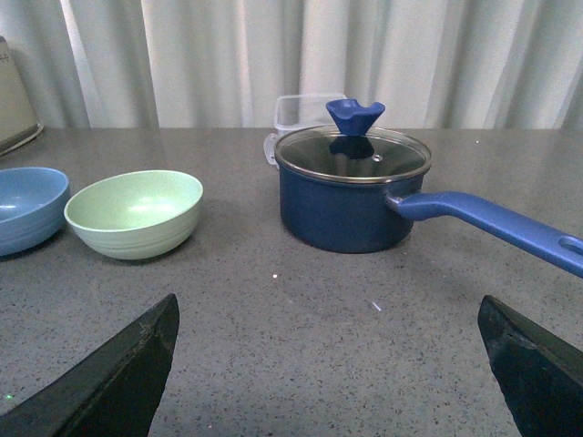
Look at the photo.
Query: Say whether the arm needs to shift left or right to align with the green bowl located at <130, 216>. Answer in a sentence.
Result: To center on the green bowl located at <130, 216>, the arm must translate left.
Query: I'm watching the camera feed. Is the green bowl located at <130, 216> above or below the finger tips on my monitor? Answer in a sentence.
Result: In the image, the green bowl located at <130, 216> is above the finger tips.
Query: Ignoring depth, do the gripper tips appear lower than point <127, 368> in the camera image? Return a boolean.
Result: False.
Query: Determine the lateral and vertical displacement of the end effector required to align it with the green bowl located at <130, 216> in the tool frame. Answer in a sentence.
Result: To line the gripper up with the green bowl located at <130, 216> in its own frame, it should move 20.1 cm left and 13.9 cm down.
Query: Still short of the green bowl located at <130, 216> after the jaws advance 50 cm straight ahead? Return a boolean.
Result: False
